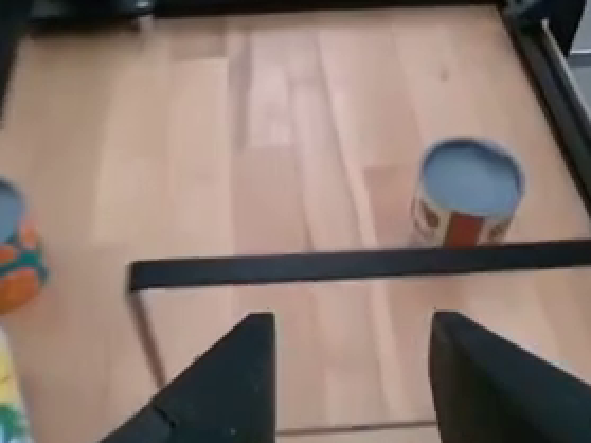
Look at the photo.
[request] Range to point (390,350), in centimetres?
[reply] 40.1
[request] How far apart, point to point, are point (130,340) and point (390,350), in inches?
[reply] 6.1
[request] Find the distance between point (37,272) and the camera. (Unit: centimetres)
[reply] 42.0
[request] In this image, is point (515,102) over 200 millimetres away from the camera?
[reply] yes
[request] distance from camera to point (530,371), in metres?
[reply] 0.081
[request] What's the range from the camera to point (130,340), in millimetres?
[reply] 405
